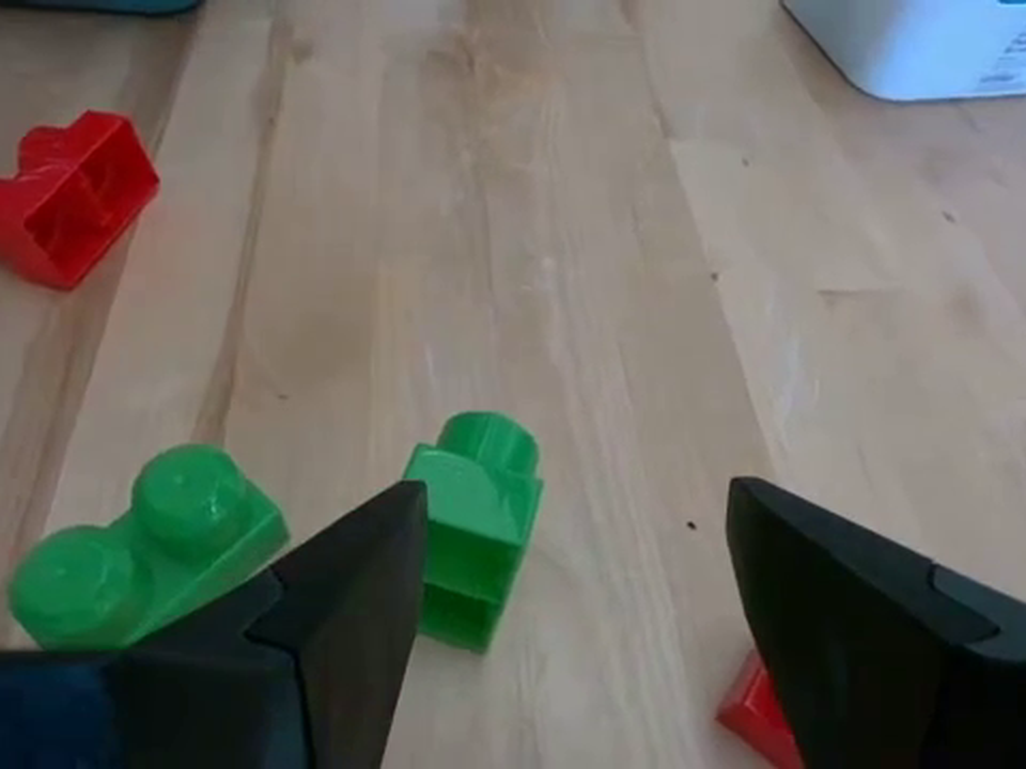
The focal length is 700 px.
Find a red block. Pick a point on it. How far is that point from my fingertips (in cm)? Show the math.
Where the fingertips would meet: at (577, 508), depth ≈ 10.9 cm
Red block: at (45, 216), depth ≈ 23.3 cm
Ahead = object depth - fingertip depth = 23.3 - 10.9 = 12.4 cm
Right of the fingertips ≈ -16.8 cm
Down from the fingertips ≈ -7.7 cm
Total distance = sqrt(ahead^2 + right^2 + down^2) = sqrt(12.4^2 + (-16.8)^2 + (-7.7)^2) = 22.3 cm
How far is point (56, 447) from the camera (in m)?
0.218
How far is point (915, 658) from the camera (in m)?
0.063
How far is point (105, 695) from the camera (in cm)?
3.6
